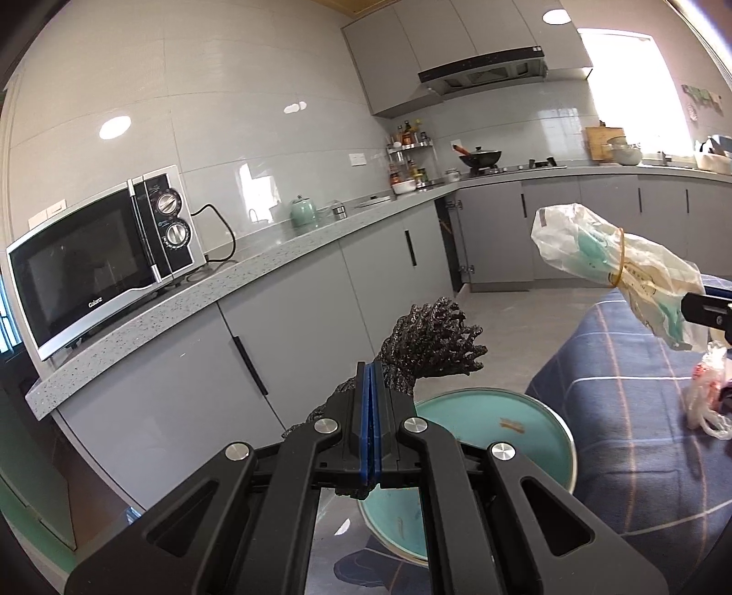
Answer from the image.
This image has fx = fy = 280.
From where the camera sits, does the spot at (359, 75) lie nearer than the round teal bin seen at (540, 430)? No.
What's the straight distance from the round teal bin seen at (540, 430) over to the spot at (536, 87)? Around 240.7 centimetres, point to point.
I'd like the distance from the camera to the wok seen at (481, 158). Roughly 162.6 centimetres from the viewpoint.
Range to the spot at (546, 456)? It's about 22.9 centimetres away.
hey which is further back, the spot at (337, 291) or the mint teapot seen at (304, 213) The mint teapot seen at (304, 213) sits farther back.
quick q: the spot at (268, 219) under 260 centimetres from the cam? Yes.
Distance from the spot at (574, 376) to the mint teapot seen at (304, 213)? About 126.3 centimetres, straight-line.
